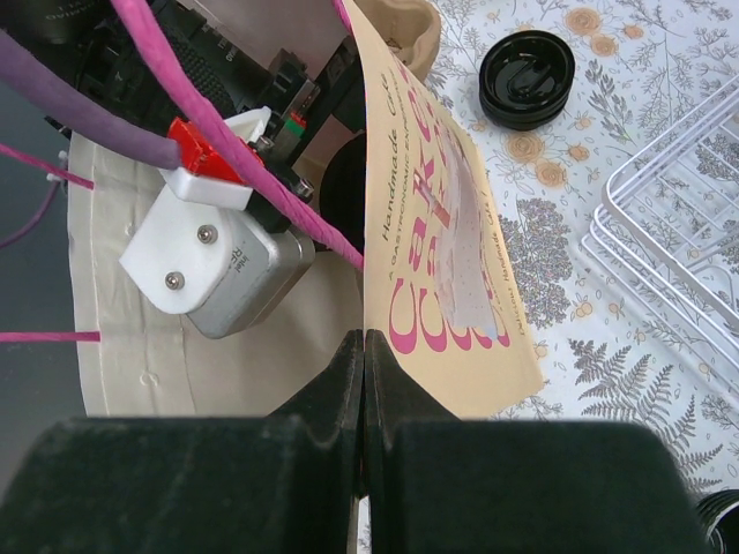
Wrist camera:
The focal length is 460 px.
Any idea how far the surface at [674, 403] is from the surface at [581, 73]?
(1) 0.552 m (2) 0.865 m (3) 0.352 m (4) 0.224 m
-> (3)
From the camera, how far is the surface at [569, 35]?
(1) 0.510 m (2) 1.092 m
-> (1)
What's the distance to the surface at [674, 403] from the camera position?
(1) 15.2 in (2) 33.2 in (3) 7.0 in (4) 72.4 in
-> (1)
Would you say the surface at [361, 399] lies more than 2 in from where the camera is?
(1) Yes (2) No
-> (1)
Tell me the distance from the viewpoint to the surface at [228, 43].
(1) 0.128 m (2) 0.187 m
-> (2)
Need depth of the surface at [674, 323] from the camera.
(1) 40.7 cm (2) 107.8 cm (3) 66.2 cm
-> (1)
